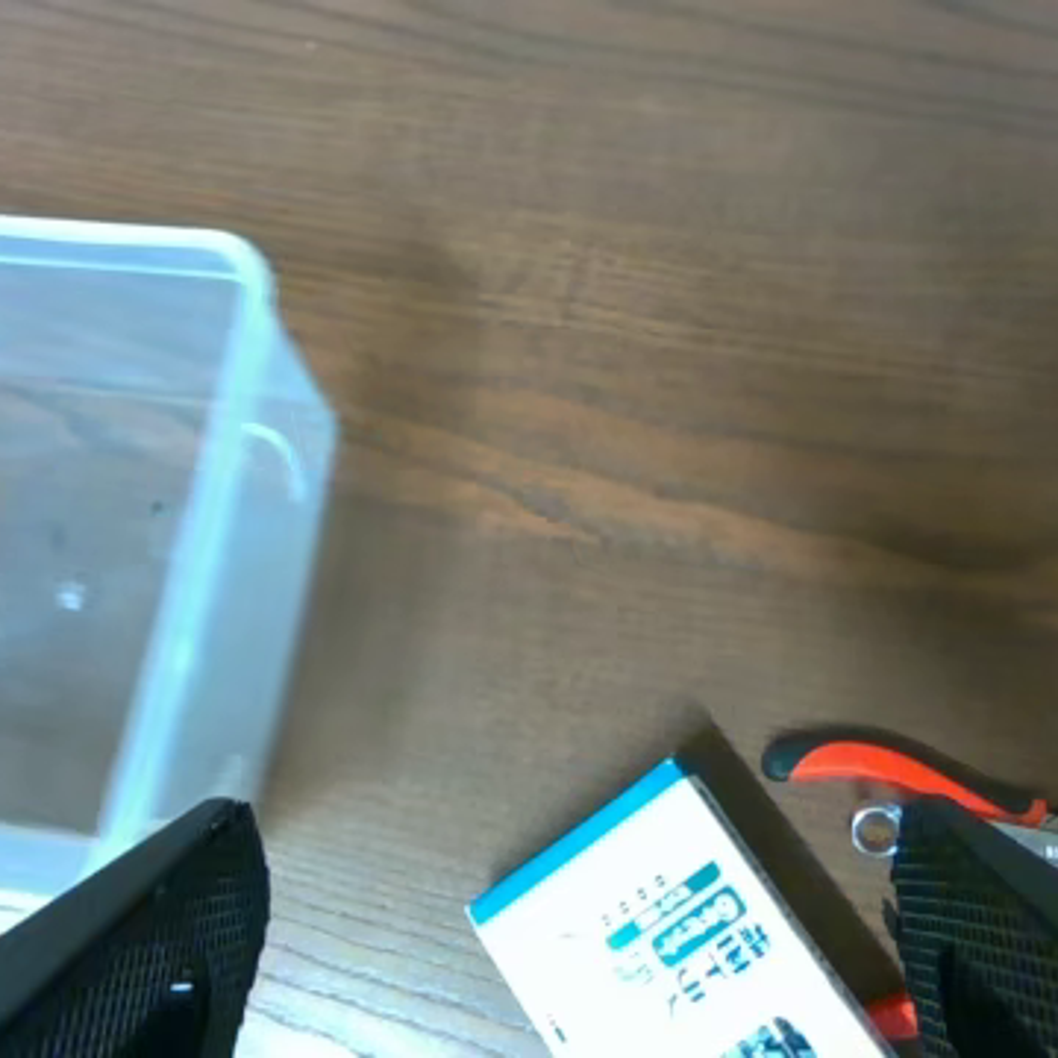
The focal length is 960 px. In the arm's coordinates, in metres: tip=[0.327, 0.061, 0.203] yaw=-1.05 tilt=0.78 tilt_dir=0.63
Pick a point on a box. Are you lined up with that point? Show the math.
Box: at (650, 950)
Going straight down, the gripper lands at: (634, 871)
Offset right in the image ≈ 0.004 m
Offset up in the image ≈ -0.021 m
Image right, in the arm's axes = (cos(yaw), sin(yaw)) = (cos(-1.05), sin(-1.05)) = (0.498, -0.867)
Image up, in the arm's axes = (-sin(yaw), cos(yaw)) = (0.867, 0.498)
Move = offset right × image right + offset up × image up = 0.004 × (0.498, -0.867) + (-0.021) × (0.867, 0.498) = (-0.016, -0.014) m
New position = tip + move = (0.327, 0.061) + (-0.016, -0.014) = (0.311, 0.047) m
Length of the move = √((-0.016)² + (-0.014)²) = 0.021 m
Lined up (within 0.02 m)? 0.021 ≥ 0.02, so no
